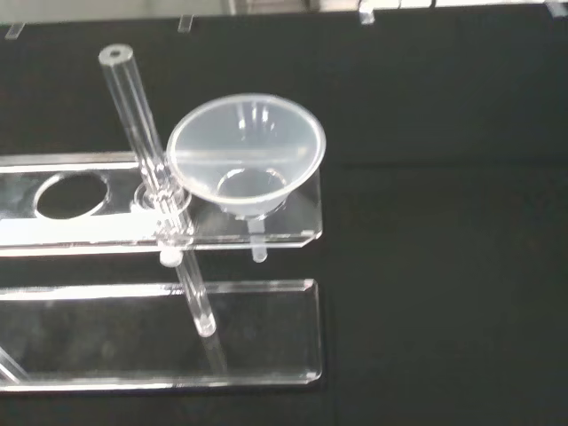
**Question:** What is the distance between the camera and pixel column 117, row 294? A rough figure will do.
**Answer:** 51 cm.

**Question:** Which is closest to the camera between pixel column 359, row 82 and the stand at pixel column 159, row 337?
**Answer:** The stand at pixel column 159, row 337.

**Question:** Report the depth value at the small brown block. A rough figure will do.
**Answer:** The camera can't see the small brown block from here.

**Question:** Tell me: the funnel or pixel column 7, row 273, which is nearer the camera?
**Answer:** The funnel.

